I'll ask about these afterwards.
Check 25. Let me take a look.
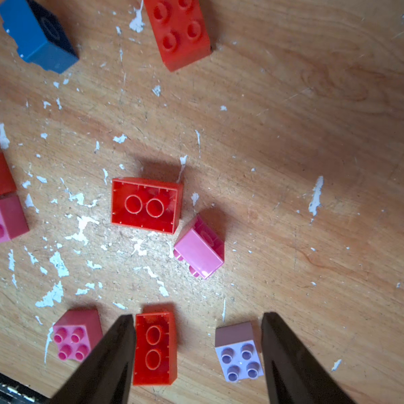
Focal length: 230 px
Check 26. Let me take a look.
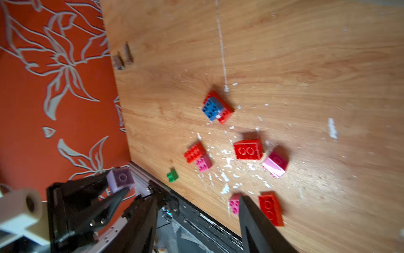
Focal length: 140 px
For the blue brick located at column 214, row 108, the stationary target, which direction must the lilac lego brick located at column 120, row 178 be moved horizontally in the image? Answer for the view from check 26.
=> Right.
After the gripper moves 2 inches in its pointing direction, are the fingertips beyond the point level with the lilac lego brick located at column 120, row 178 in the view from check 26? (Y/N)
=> N.
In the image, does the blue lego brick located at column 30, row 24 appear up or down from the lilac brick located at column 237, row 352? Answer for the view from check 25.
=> Up.
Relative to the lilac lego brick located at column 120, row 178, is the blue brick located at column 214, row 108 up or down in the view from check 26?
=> Up.
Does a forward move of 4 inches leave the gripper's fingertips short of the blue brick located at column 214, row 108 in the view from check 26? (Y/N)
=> Y.
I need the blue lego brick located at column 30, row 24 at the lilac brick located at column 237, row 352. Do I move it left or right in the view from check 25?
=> Right.
